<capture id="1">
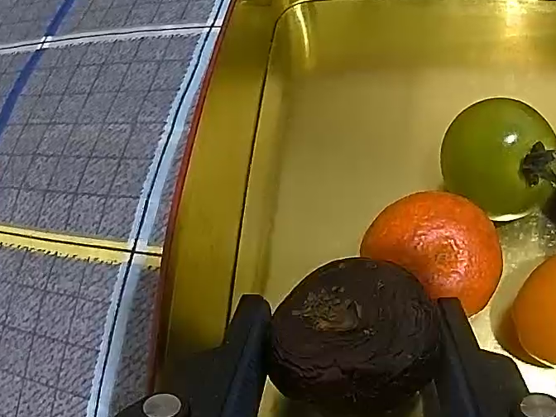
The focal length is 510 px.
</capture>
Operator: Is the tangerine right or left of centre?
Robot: right
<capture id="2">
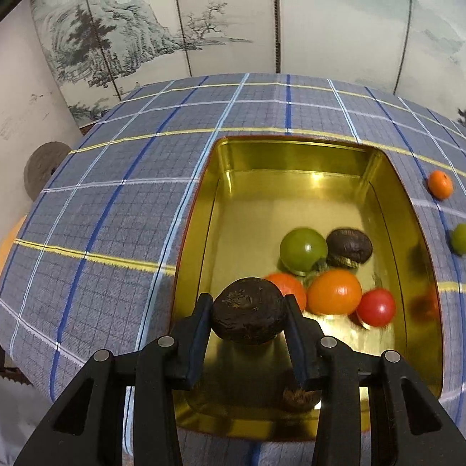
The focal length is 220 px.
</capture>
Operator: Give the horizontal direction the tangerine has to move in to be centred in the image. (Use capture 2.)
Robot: left
